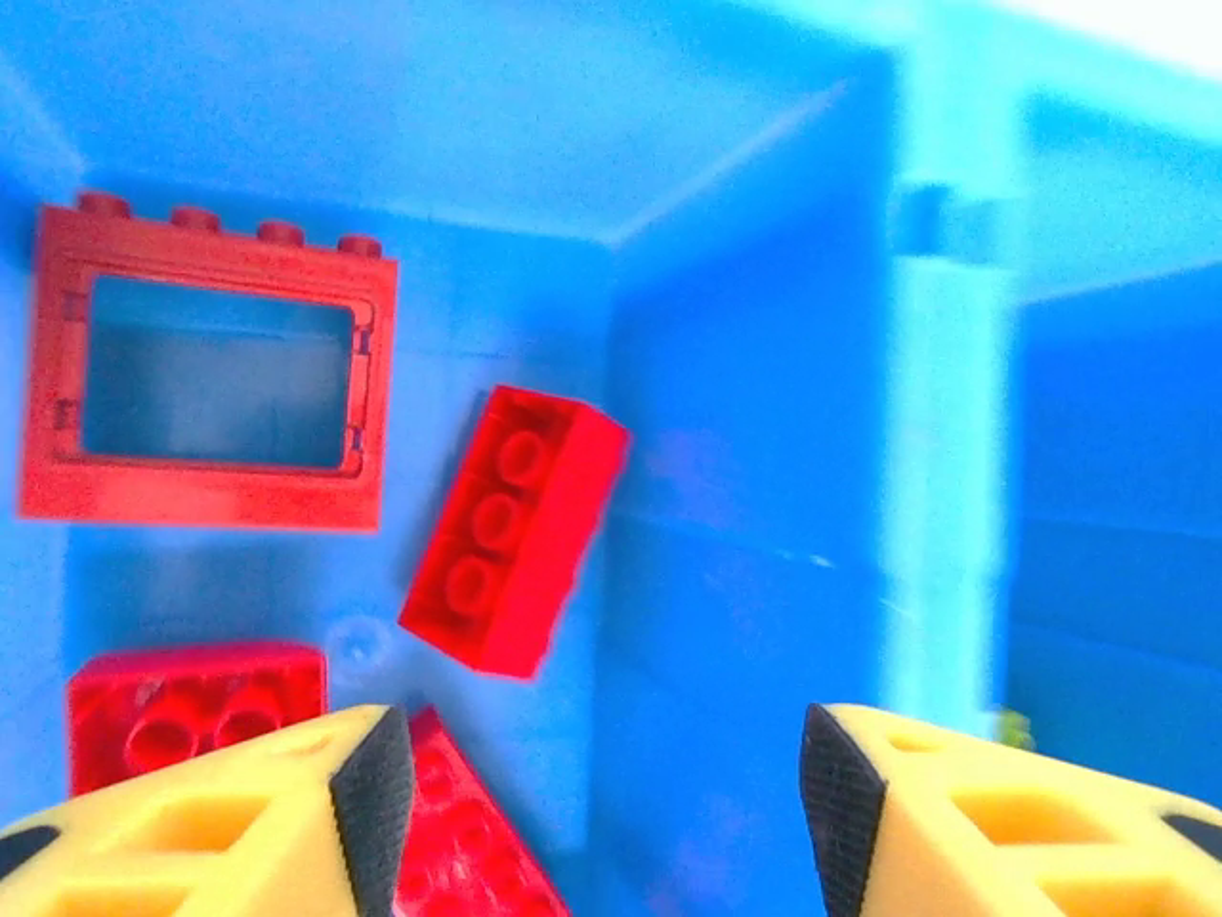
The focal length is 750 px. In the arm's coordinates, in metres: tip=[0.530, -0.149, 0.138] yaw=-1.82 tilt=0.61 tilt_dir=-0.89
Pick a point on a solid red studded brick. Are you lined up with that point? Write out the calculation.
Solid red studded brick: at (512, 530)
Spot straight below the gripper: (461, 625)
Gap right in the image ≈ 0.011 m
Gap up in the image ≈ 0.021 m
Image right, in the arm's axes = (cos(yaw), sin(yaw)) = (cos(-1.82), sin(-1.82)) = (-0.247, -0.969)
Image up, in the arm's axes = (-sin(yaw), cos(yaw)) = (0.969, -0.247)
Move = gap right · image right + gap up · image up = 0.011 · (-0.247, -0.969) + 0.021 · (0.969, -0.247) = (0.018, -0.016) m
Target = tip + move = (0.530, -0.149) + (0.018, -0.016) = (0.548, -0.165) m
Distance to move = √(0.018² + (-0.016)²) = 0.024 m
Lined up (within 0.02 m)? 0.024 ≥ 0.02, so no
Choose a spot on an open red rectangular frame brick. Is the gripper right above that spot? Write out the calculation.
Open red rectangular frame brick: at (210, 392)
Spot straight below the gripper: (461, 625)
Gap right in the image ≈ -0.053 m
Gap up in the image ≈ 0.054 m
Image right, in the arm's axes = (cos(yaw), sin(yaw)) = (cos(-1.82), sin(-1.82)) = (-0.247, -0.969)
Image up, in the arm's axes = (-sin(yaw), cos(yaw)) = (0.969, -0.247)
Move = gap right · image right + gap up · image up = -0.053 · (-0.247, -0.969) + 0.054 · (0.969, -0.247) = (0.065, 0.038) m
Target = tip + move = (0.530, -0.149) + (0.065, 0.038) = (0.595, -0.111) m
Distance to move = √(0.065² + 0.038²) = 0.075 m
Lined up (within 0.02 m)? 0.075 ≥ 0.02, so no
